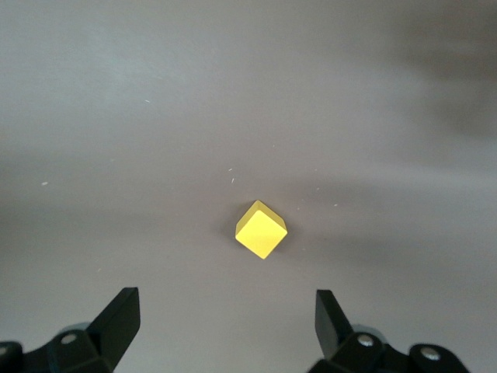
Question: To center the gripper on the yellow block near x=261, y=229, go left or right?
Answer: Right.

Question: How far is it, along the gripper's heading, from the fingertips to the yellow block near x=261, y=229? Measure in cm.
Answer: 21.9 cm.

